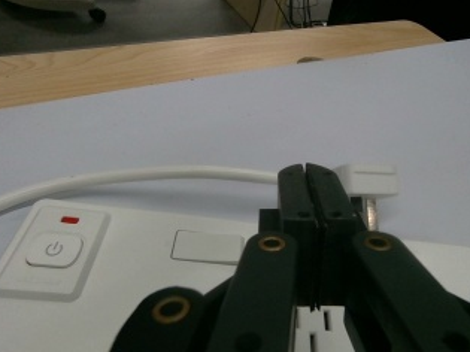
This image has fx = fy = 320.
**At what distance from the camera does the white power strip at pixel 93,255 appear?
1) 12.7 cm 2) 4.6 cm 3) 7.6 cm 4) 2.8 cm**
1)

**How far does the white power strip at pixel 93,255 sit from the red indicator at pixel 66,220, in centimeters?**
2.0 cm

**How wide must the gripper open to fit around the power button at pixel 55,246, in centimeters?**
1.8 cm

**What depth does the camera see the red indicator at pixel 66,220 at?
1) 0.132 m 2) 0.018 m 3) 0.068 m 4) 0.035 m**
1)

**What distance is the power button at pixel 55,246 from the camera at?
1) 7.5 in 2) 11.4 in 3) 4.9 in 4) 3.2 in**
3)

